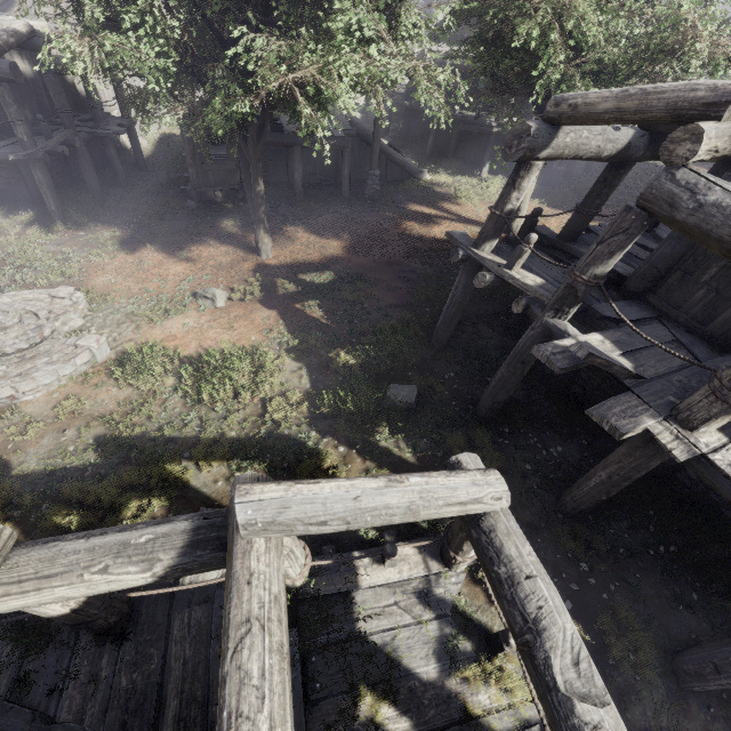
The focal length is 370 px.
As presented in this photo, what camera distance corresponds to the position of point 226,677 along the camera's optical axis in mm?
2135

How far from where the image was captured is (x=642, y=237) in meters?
9.24

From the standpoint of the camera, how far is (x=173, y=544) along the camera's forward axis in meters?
3.22

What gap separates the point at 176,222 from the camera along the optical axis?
1455cm

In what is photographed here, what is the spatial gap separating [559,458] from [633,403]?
275 cm

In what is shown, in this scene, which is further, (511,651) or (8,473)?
(8,473)

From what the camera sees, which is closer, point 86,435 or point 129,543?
point 129,543

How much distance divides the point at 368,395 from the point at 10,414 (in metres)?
7.16

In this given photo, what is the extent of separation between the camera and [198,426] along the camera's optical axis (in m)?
7.45

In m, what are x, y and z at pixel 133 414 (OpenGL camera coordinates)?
(-4.79, -1.00, -7.53)

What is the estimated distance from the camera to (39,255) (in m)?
11.9

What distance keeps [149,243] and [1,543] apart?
1259 cm

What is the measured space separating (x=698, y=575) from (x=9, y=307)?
47.0ft

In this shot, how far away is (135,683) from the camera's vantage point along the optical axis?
4.18 meters

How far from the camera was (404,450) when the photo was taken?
23.4ft

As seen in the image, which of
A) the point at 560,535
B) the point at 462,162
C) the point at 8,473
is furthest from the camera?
the point at 462,162

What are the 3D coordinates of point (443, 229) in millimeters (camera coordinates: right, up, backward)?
(3335, 5817, -15578)

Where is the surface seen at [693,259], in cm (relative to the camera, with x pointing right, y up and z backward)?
(535, 172, -595)

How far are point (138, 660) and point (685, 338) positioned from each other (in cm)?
892

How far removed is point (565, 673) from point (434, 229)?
1515cm

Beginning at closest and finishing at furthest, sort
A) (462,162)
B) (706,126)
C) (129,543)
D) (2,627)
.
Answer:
(129,543)
(706,126)
(2,627)
(462,162)

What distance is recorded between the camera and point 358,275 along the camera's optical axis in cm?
1224
